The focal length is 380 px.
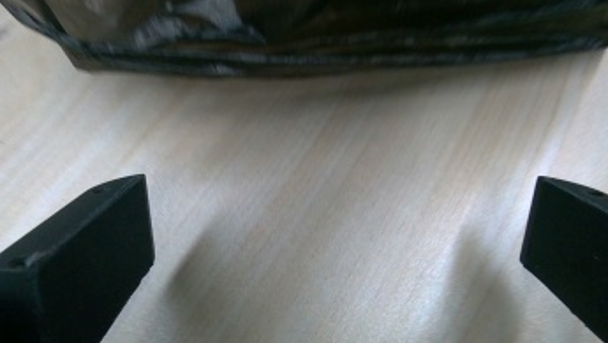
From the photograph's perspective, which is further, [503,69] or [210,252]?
[503,69]

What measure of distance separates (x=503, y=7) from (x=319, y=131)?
2.58 inches

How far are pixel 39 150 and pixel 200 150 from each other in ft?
0.168

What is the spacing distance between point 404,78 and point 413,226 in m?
0.052

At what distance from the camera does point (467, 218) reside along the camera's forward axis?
4.46 inches

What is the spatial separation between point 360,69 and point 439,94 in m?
0.028

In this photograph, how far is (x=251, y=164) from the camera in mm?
119

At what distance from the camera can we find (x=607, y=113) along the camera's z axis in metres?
0.127

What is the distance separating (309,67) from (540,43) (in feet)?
0.254

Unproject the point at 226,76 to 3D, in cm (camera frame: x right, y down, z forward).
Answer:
(-2.6, -3.2, 12.8)

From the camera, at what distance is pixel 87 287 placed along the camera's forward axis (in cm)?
6.3

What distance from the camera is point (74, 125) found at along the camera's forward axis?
123 millimetres

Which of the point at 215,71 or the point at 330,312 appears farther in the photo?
the point at 215,71

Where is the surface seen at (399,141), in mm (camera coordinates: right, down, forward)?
(30, -10, 123)

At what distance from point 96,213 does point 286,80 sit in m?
0.082

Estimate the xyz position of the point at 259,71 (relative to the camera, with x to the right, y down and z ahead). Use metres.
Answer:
(-0.015, -0.033, 0.125)

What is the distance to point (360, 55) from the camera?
123 millimetres

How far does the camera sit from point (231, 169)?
0.118 metres

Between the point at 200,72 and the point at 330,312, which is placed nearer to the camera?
the point at 330,312

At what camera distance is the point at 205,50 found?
11.2 cm

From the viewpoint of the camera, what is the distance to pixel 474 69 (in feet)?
0.437
